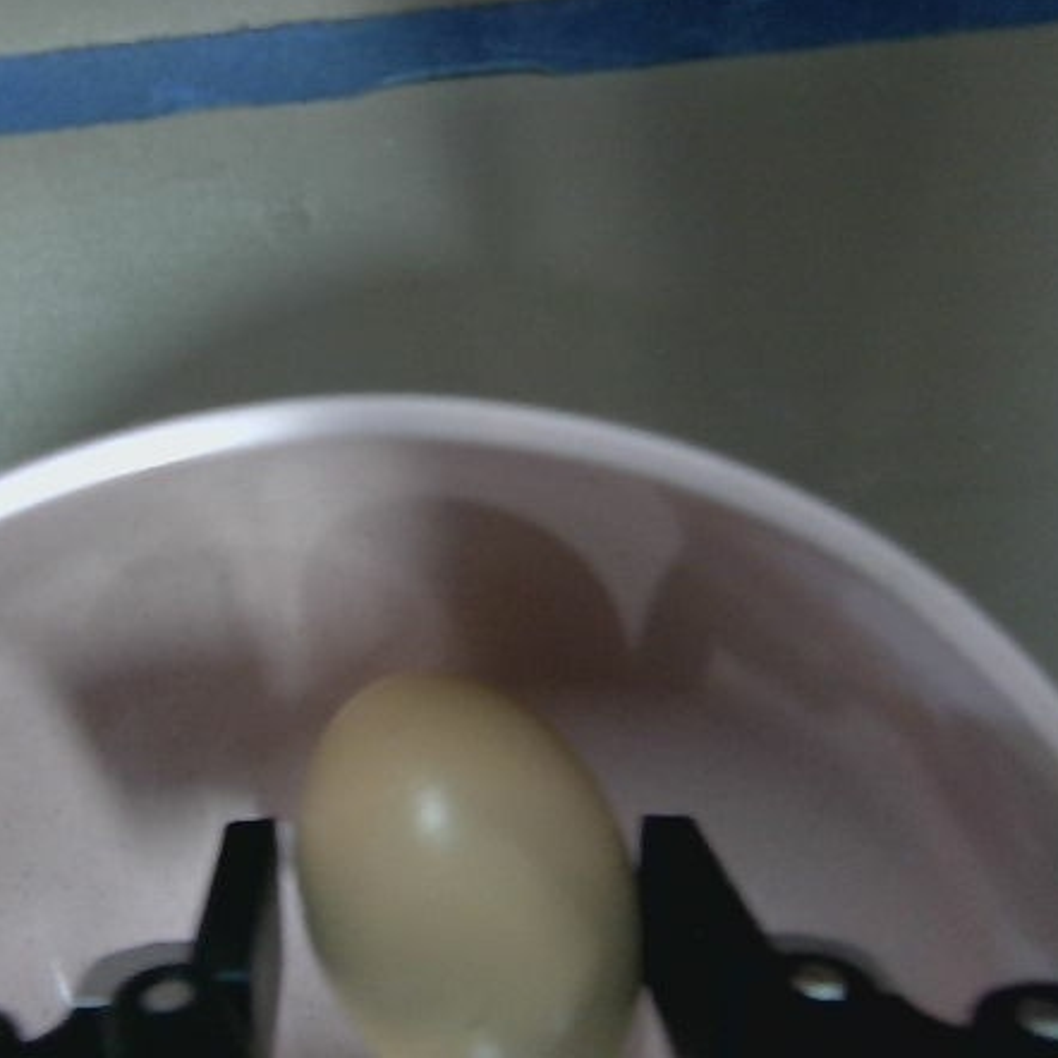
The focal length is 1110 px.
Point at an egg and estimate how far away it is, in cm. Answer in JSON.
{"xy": [463, 860], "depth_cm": 12.9}
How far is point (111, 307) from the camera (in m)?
0.153
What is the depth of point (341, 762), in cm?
13.9
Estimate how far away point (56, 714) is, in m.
0.161
